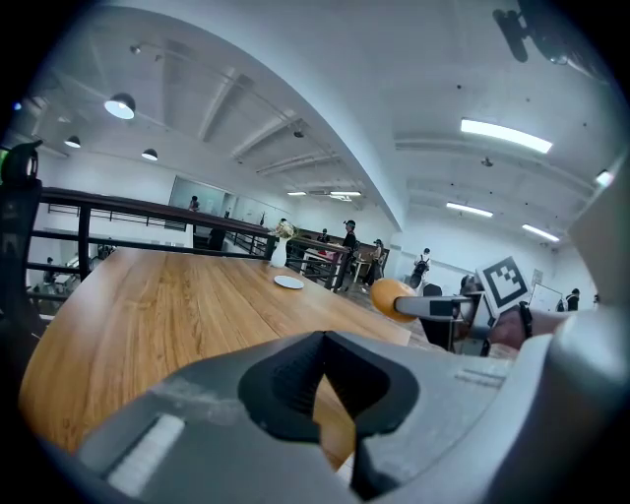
1. How far into the scene is the spot at pixel <434, 232>, counting from the camera? Tell me briefly.
Depth: 3.97 m.
2. Need the closer of the spot at pixel <318, 302> and the spot at pixel <352, 177> to the camera. Tell me briefly.
It's the spot at pixel <318, 302>.
3. The spot at pixel <321, 194> or the spot at pixel <420, 152>: which one is nearer the camera? Tell me briefly.
That's the spot at pixel <420, 152>.
4. If I'm looking through this camera, how far away is the spot at pixel <434, 138>? Tell me briefly.
1.87 m from the camera.
5. Camera distance of the spot at pixel <352, 275>? Tell me briefly.
Somewhere near 5.18 m.
